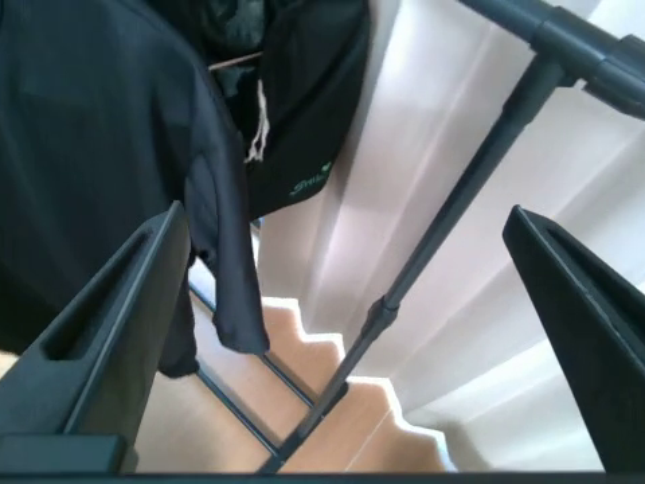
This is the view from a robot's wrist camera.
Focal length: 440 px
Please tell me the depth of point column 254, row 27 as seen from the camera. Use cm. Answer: 50.4 cm
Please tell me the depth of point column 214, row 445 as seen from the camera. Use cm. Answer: 111.7 cm
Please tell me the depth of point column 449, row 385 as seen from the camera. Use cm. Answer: 102.3 cm
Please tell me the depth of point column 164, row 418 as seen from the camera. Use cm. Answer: 112.4 cm
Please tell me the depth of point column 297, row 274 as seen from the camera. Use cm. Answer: 119.0 cm
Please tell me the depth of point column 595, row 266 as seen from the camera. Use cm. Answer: 11.7 cm
